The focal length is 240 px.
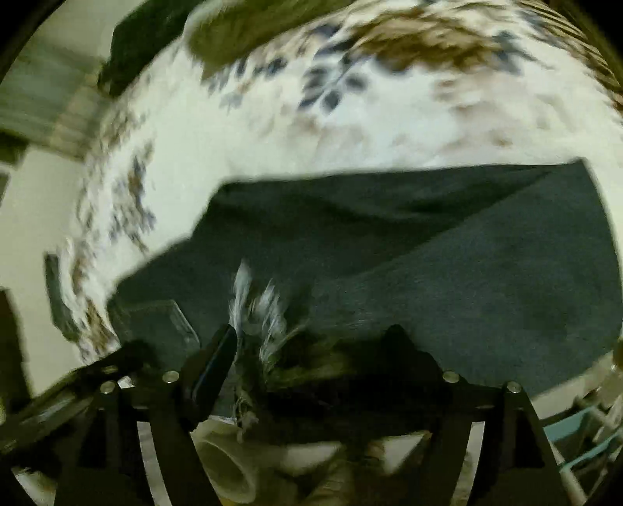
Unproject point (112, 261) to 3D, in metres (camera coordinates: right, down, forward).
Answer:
(-0.425, -0.004, 0.392)

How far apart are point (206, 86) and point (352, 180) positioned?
332mm

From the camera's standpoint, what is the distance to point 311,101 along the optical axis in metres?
0.21

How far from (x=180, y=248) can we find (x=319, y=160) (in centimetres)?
20.0

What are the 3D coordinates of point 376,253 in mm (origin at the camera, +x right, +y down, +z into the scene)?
(53, -7, 181)

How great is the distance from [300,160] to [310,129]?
36 mm

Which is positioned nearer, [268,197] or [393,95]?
[393,95]

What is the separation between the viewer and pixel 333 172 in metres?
0.21

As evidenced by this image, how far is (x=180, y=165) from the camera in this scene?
11.64 inches

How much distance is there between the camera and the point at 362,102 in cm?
18.4

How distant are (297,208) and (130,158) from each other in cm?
52.0

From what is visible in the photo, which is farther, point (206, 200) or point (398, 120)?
point (206, 200)

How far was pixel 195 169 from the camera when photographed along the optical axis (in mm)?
276

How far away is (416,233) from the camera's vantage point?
0.554 ft

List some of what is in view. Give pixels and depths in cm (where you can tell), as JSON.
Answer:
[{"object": "pants", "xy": [448, 265], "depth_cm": 15.6}, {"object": "frayed hem", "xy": [257, 308]}]

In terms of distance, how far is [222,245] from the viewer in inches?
9.69

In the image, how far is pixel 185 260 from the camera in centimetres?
26.9

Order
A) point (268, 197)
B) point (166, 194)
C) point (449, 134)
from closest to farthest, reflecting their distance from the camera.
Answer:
point (449, 134)
point (268, 197)
point (166, 194)
